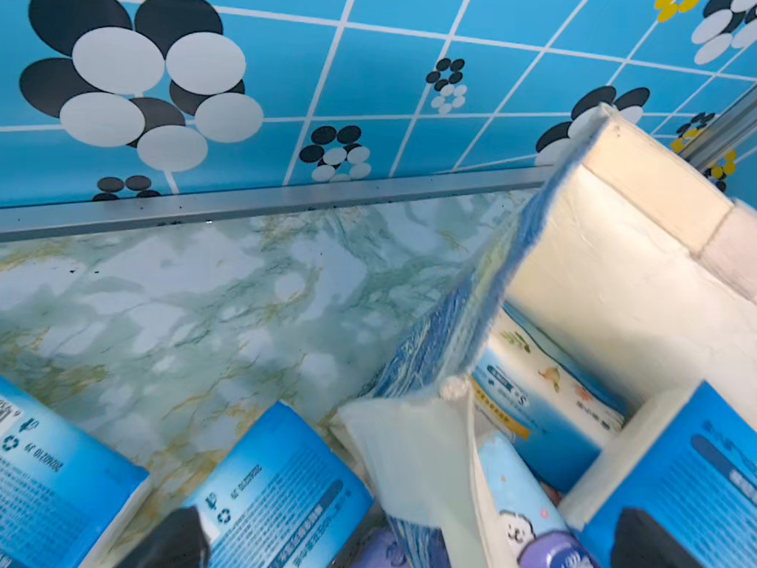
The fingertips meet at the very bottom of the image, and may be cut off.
Tool tip moves 2 centimeters along its heading. Still short of the cream loop handle at (482, 530) afterwards? Answer yes or no.
Answer: yes
Give the horizontal offset in the image from the fingertips to the cream loop handle at (482, 530).
Answer: 2.8 centimeters to the right or so.
